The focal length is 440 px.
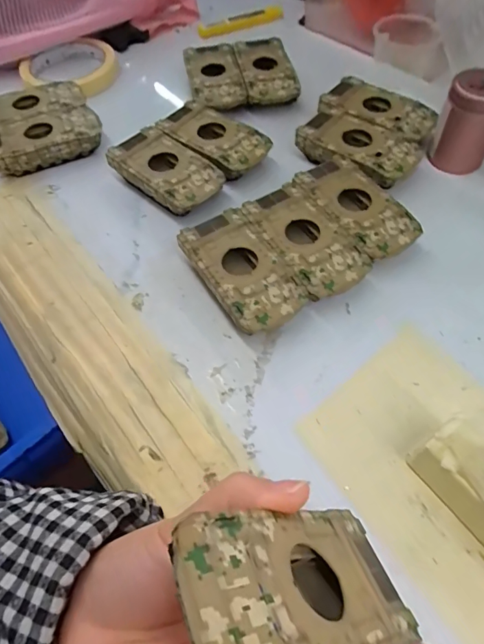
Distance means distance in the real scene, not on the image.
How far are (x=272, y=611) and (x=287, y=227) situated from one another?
0.788 feet

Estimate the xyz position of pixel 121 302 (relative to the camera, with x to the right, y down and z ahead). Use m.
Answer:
(-0.084, -0.014, 0.310)

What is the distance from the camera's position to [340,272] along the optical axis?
29.3cm

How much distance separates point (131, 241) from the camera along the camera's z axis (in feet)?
1.13

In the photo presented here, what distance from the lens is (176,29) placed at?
1.698 ft

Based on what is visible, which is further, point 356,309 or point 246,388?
point 356,309

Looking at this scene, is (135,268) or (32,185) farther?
(32,185)

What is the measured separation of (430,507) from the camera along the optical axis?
0.23 m

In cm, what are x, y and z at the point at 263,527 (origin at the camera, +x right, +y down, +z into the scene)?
(0.7, 6.8, 14.8)

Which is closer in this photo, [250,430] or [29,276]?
[250,430]

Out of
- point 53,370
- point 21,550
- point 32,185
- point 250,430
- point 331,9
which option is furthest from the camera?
point 331,9

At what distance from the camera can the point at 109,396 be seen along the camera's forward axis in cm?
26.5

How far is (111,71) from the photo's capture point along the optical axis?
0.47m

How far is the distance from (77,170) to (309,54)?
0.33 metres

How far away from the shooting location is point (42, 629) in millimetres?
167

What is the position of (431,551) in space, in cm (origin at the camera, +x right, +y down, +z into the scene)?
(9.4, 11.4, 22.0)

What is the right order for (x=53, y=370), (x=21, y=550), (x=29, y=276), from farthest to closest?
1. (x=29, y=276)
2. (x=53, y=370)
3. (x=21, y=550)

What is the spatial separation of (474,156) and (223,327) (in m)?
0.25

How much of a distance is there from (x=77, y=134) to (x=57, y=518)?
0.32 metres

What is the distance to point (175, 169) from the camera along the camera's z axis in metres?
0.35

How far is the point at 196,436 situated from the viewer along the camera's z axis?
26.0 centimetres

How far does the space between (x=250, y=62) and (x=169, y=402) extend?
13.55 inches

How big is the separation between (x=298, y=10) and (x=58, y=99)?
297mm
